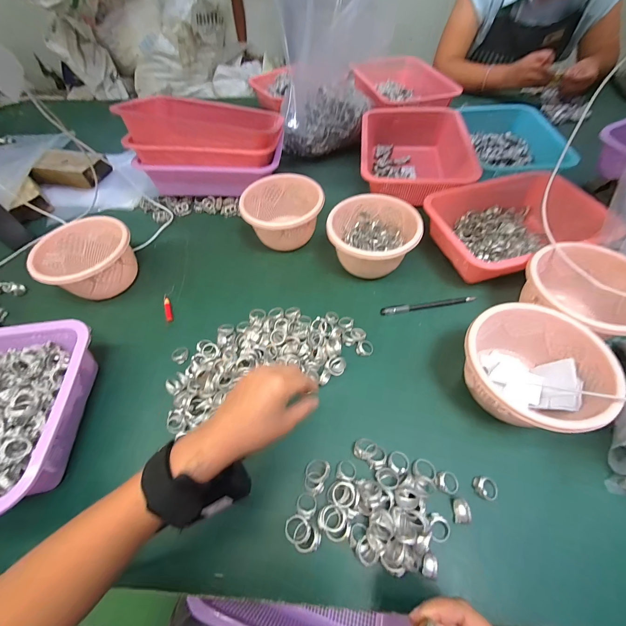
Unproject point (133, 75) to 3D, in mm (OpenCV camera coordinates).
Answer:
(-1012, -1344, 1624)

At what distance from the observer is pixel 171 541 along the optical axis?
0.30 meters

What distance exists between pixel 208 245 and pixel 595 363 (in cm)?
62.8

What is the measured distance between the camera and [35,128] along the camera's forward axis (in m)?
0.99

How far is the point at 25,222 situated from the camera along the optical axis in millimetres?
645

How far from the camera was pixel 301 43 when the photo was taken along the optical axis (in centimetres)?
63.7

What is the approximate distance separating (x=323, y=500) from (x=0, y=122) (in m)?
1.56

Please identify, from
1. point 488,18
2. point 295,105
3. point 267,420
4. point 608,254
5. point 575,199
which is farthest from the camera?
point 488,18

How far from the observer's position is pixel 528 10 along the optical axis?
0.84m

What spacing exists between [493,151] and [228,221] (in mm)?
622

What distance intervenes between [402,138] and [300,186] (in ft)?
1.31

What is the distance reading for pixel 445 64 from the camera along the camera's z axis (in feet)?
3.03

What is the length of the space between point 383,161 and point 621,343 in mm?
580

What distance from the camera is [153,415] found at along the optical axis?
419 mm

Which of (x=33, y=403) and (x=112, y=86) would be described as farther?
(x=112, y=86)

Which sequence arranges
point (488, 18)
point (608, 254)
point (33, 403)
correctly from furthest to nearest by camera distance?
point (488, 18) > point (608, 254) > point (33, 403)

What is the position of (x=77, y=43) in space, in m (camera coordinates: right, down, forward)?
(-1.195, -1.370, 1.459)

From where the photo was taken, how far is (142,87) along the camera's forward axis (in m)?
1.66

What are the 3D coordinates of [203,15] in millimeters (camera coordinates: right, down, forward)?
(-547, -1485, 1433)

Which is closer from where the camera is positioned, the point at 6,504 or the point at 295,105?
the point at 6,504

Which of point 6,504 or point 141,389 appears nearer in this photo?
point 6,504

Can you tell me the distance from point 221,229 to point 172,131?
24.2 cm

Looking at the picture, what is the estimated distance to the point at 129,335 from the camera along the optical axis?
464 mm
